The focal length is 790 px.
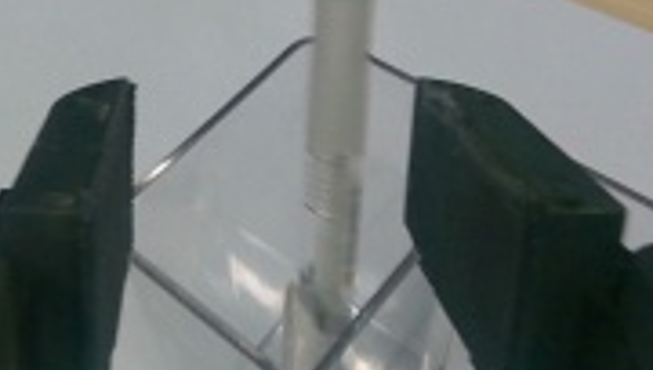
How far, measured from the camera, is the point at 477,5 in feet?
1.015

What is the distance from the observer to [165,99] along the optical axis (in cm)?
28.3

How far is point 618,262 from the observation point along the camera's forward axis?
3.05 inches

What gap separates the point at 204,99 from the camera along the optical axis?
282mm

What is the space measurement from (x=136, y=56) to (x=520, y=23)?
14.5cm

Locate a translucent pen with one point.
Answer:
(339,99)

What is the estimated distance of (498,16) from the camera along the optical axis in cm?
30.5

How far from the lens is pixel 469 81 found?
28.6 cm

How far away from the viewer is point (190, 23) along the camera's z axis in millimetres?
306

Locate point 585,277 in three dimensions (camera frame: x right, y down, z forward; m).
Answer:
(0.023, 0.008, 0.078)

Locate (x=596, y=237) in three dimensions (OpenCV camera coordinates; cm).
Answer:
(2.4, 0.4, 7.6)

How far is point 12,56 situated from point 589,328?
27.0 cm

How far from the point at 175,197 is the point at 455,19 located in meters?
0.188

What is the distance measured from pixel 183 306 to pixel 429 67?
0.609 feet

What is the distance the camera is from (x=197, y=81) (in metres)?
0.288
